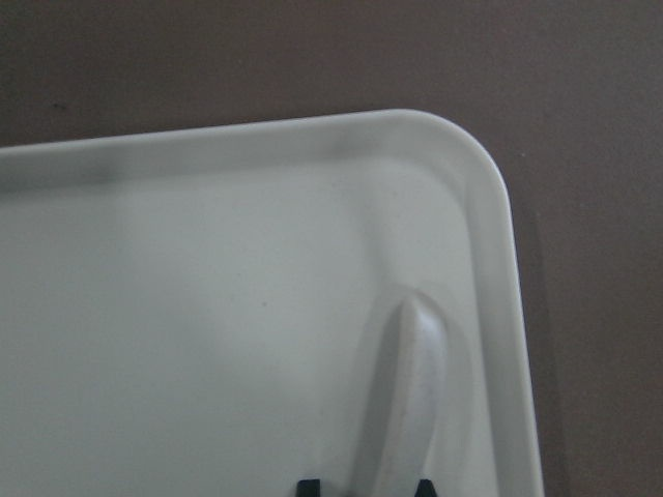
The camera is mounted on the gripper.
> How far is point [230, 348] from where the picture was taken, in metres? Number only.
0.167
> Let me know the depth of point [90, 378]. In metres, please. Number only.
0.164
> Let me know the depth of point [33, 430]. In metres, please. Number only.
0.162
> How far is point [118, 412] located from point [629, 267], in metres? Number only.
0.190
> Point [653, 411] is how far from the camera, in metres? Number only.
0.175
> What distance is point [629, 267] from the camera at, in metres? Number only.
0.178
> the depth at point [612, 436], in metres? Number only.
0.174
